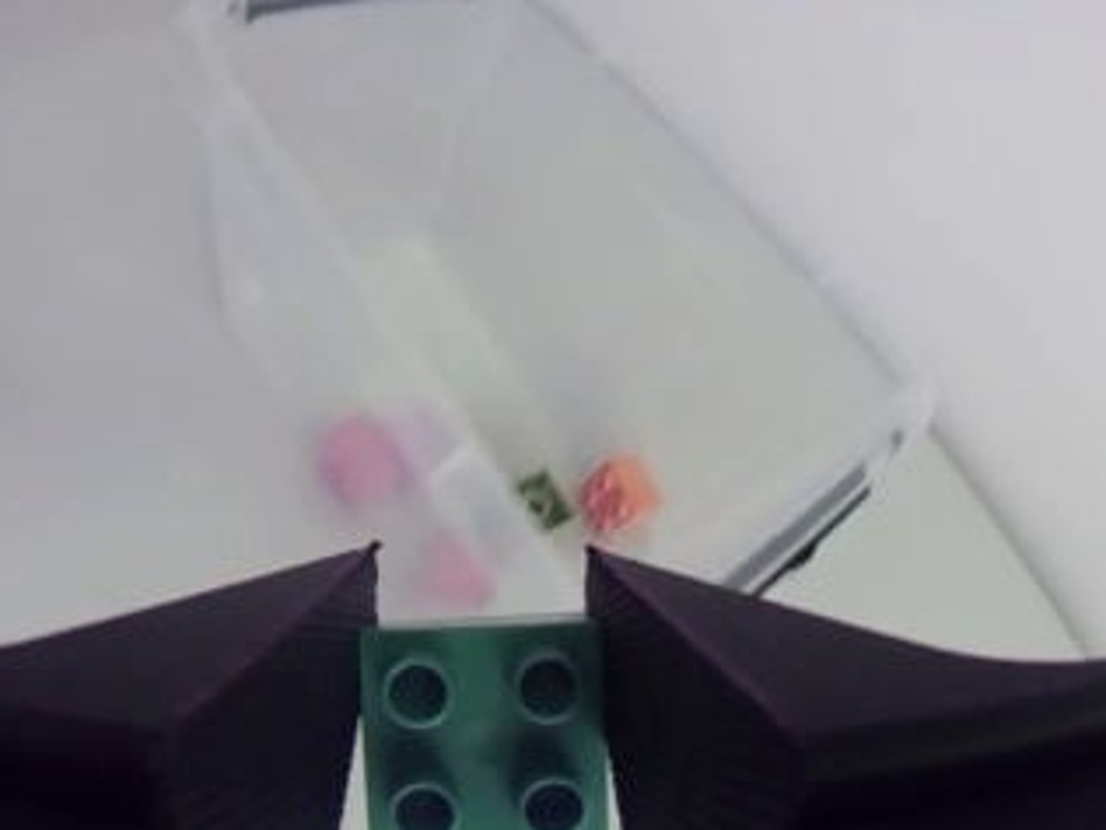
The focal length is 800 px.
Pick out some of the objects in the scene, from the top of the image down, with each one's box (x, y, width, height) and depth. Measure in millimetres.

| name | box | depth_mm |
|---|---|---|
| pink block | [318, 413, 88, 98] | 301 |
| orange cube | [578, 455, 84, 81] | 372 |
| pink block | [420, 532, 74, 77] | 272 |

